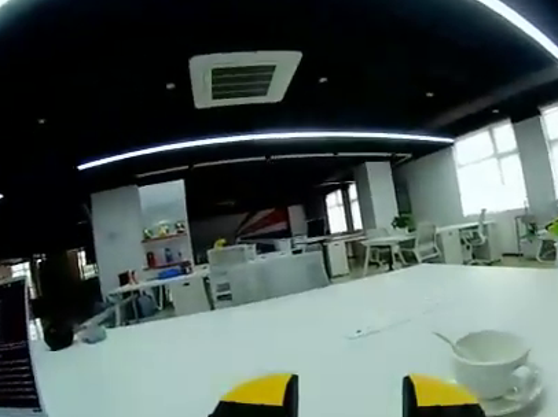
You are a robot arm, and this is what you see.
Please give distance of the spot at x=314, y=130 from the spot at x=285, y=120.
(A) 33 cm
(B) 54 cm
(B)
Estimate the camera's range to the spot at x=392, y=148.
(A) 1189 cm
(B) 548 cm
(B)
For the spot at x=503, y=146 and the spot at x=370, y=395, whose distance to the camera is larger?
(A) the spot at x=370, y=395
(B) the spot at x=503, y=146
(B)
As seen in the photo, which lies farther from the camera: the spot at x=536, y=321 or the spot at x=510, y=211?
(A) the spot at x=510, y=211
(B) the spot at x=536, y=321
(A)
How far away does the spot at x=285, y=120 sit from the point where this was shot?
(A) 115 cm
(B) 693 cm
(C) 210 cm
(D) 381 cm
(D)
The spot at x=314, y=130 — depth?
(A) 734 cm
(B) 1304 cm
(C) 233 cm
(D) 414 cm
(D)
